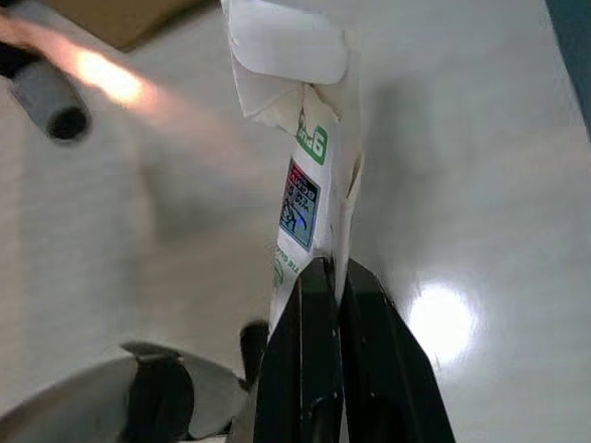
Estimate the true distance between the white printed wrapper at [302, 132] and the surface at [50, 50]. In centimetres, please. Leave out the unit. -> 95.2
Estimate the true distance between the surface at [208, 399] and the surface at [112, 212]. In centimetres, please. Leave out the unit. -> 53.6
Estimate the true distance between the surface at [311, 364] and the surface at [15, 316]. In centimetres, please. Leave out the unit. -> 96.2
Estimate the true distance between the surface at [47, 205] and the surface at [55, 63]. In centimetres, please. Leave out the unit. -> 29.5
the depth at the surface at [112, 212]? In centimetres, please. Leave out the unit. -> 78.9
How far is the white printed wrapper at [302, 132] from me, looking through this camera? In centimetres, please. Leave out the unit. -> 12.5
